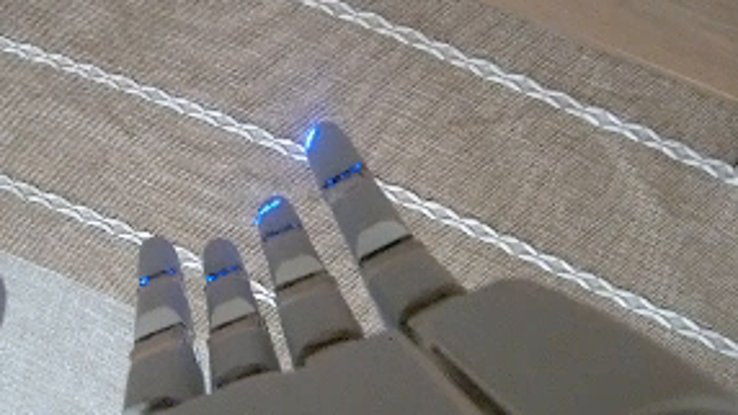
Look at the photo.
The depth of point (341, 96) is 46.4 cm.
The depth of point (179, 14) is 44.7 cm.
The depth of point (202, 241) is 44.3 cm.
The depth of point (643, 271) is 50.2 cm.
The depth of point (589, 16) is 45.8 cm.
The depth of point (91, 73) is 44.1 cm.
